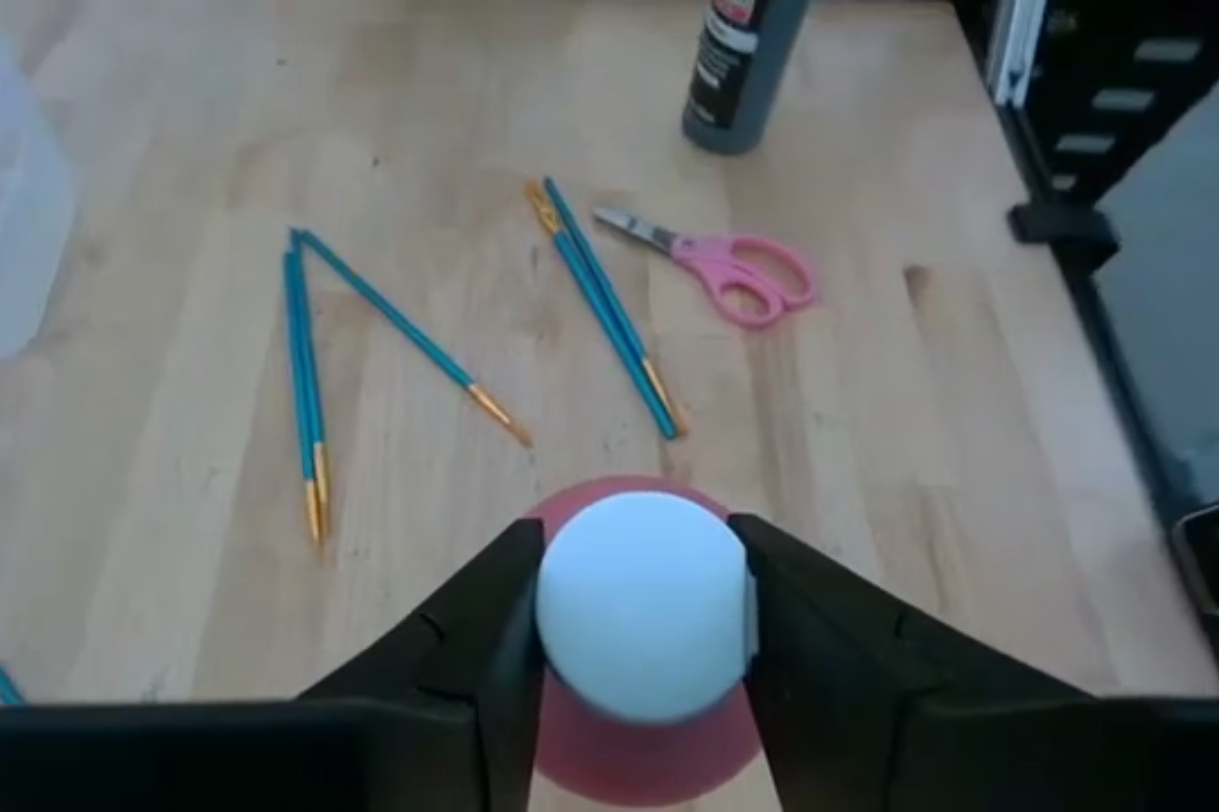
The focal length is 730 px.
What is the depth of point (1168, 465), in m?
0.35
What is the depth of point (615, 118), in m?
0.44
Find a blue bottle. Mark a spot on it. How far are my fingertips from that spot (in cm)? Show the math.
Where the fingertips would meet: at (628, 541), depth ≈ 11.0 cm
Blue bottle: at (759, 46), depth ≈ 37.4 cm
Forward = object depth - fingertip depth = 37.4 - 11.0 = 26.4 cm
Right of the fingertips ≈ 9.2 cm
Down from the fingertips ≈ -20.8 cm
Straight-line distance = sqrt(forward^2 + right^2 + down^2) = sqrt(26.4^2 + 9.2^2 + (-20.8)^2) = 34.8 cm
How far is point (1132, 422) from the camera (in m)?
0.36
